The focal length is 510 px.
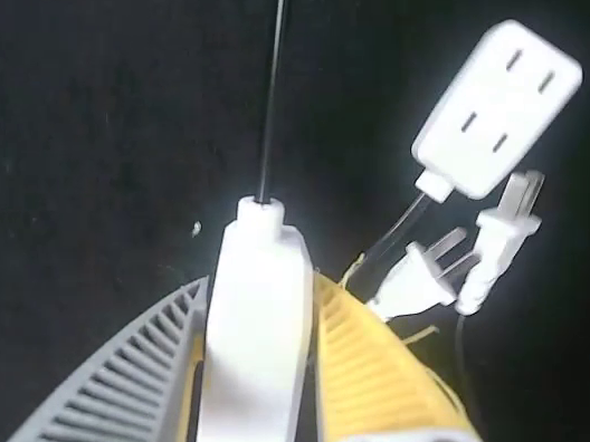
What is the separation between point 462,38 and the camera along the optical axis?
6.37 inches

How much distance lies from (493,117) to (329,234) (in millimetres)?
63

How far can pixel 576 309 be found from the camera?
177 millimetres

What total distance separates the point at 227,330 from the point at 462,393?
0.112 metres

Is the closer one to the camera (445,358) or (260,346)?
(260,346)

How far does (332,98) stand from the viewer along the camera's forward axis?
167 mm

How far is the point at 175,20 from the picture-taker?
0.544ft

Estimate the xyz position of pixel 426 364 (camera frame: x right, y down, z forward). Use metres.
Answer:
(0.047, 0.051, 0.184)

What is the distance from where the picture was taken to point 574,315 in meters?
0.177

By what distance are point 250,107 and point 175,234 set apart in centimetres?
5.2

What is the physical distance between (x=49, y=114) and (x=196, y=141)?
0.170 feet

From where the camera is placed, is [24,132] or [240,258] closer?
[240,258]

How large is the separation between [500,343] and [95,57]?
170 millimetres

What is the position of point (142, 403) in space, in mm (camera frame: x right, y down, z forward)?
(-26, 31, 86)

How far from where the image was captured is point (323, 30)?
0.163 meters

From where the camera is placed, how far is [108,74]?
0.170 metres

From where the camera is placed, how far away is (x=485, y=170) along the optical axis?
15.2 centimetres

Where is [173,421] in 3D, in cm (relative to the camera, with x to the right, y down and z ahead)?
(-2.1, 3.5, 9.0)

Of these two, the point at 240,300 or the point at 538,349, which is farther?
the point at 538,349

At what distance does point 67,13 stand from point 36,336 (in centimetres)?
11.6

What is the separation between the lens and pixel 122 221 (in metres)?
0.179
